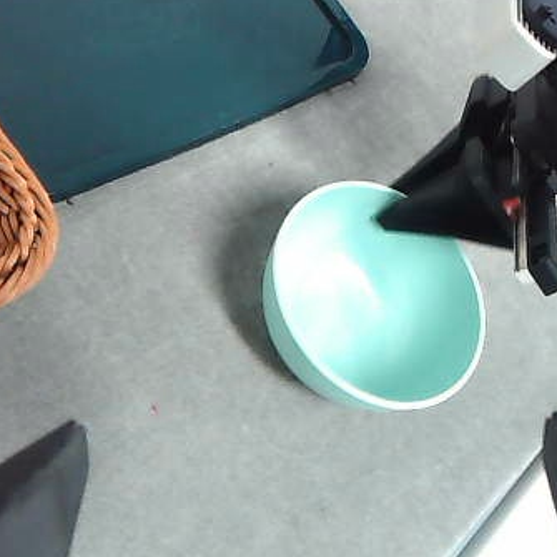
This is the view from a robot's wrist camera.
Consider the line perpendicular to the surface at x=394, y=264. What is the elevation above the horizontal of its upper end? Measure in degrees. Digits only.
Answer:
16
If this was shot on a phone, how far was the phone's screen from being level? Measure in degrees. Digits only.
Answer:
35
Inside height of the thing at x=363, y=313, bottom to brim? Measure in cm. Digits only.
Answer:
5.3
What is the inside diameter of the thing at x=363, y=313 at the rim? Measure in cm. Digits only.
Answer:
11.3
